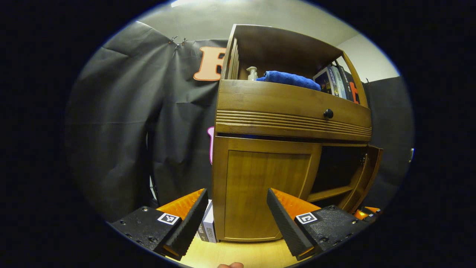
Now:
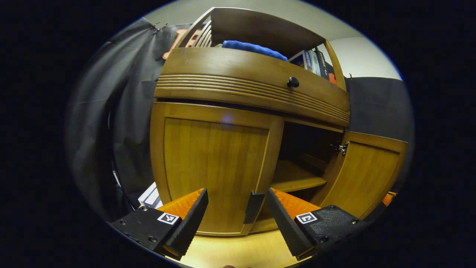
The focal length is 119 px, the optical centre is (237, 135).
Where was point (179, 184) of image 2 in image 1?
[236, 202]
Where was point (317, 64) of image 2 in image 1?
[340, 81]
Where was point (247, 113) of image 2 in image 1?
[295, 144]
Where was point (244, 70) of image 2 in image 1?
[289, 105]
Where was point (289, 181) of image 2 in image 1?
[323, 190]
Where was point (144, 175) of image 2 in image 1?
[183, 190]
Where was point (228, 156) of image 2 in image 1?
[280, 177]
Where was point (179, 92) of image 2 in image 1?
[239, 128]
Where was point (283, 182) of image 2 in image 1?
[318, 192]
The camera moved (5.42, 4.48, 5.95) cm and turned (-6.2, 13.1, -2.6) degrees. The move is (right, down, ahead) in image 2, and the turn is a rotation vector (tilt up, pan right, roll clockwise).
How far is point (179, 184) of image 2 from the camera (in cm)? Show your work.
Match in image 1: (236, 202)
Lens distortion: too large to triangulate
Estimated depth ~ 22.3 cm
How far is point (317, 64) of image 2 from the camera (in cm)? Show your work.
Match in image 1: (340, 81)
Lens distortion: too large to triangulate
Estimated depth ~ 33.7 cm
